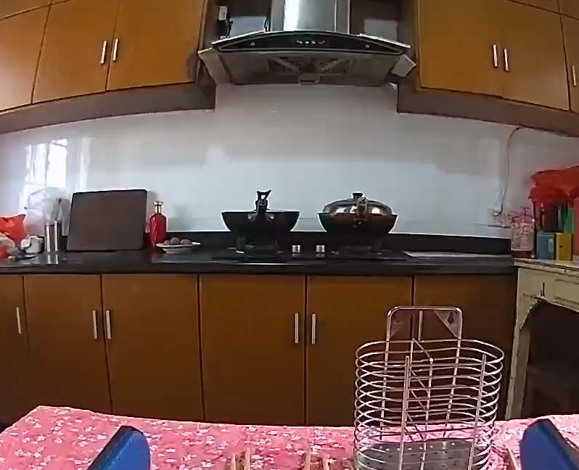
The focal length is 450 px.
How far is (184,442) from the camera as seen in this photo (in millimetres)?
469

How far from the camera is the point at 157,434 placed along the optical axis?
48.3cm

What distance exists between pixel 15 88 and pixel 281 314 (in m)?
1.64

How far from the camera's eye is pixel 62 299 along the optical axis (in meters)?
1.54

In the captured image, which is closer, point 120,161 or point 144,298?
point 144,298

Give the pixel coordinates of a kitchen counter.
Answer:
(194, 262)

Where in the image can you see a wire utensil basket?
[427, 413]

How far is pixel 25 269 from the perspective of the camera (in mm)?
1544

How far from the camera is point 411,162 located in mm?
2072

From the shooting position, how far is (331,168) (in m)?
2.08

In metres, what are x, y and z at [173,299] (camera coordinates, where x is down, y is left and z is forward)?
(0.218, 0.411, 1.526)

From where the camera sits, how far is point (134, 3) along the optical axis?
68.43 inches

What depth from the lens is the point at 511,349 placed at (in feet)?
4.91

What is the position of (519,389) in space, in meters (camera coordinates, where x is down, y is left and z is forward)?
(0.543, -0.828, 1.391)

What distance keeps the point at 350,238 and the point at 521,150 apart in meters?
1.09

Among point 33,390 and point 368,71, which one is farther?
point 368,71

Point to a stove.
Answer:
[309,251]

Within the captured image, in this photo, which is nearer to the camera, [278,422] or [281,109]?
[278,422]

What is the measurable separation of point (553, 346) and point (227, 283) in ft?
3.97

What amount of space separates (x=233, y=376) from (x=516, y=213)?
1.55 metres
